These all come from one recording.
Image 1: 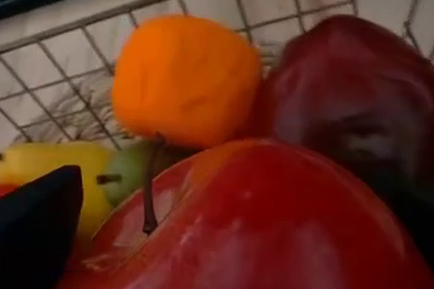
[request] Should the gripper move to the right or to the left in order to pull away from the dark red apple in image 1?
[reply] left
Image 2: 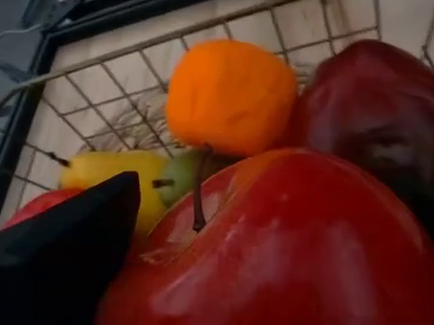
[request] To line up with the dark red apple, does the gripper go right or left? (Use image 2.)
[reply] right
